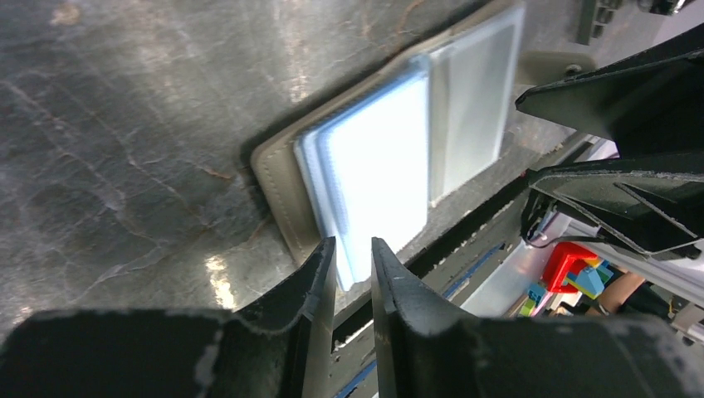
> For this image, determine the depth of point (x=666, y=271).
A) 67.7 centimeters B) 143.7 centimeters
A)
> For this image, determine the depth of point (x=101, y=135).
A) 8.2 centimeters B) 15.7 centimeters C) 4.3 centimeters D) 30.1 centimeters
A)
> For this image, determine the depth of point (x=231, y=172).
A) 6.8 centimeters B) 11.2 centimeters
B)
